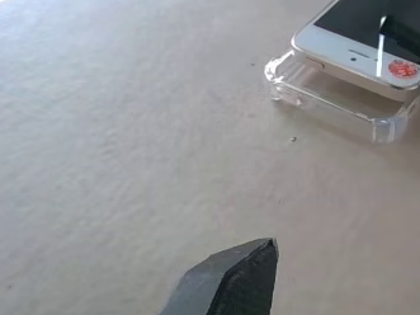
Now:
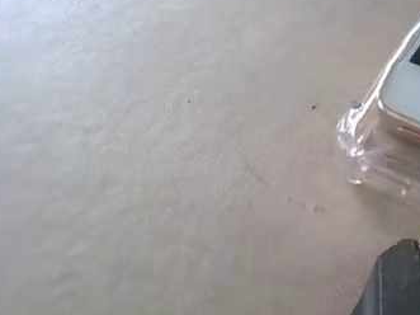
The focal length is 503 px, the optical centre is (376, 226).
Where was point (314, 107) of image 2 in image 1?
[253, 64]
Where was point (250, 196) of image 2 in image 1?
[213, 108]
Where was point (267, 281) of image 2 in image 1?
[221, 147]
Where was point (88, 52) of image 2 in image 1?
[112, 30]
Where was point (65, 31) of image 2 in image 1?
[96, 17]
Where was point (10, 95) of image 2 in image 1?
[65, 53]
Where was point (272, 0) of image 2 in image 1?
[230, 3]
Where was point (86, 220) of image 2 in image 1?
[118, 117]
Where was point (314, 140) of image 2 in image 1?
[252, 81]
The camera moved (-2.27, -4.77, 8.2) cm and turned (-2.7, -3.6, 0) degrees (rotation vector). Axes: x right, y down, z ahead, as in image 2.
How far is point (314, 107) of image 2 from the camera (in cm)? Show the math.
Match in image 1: (253, 64)
Lens distortion: small
With the camera's turn undone = (253, 64) rotated by (2.7, 3.6, 0) degrees = (284, 40)
Disparity in y = 40 - 107 = -67 px
Pixels from centre = 40 - 226 = -186 px
Depth = (focal length * move down - pixels from centre * move ahead) / disparity = (503 * (-4.77) - (-186) * 8.2) / (-67) = (-2399.31 - (-1525.2)) / (-67) = -874.11 / (-67) = 13.0 cm
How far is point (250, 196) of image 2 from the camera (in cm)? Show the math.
Match in image 1: (213, 108)
Lens distortion: small
With the camera's turn undone = (213, 108) rotated by (2.7, 3.6, 0) degrees = (246, 85)
Disparity in y = 85 - 196 = -111 px
Pixels from centre = 85 - 226 = -141 px
Depth = (focal length * move down - pixels from centre * move ahead) / disparity = (503 * (-4.77) - (-141) * 8.2) / (-111) = (-2399.31 - (-1156.2)) / (-111) = -1243.11 / (-111) = 11.2 cm
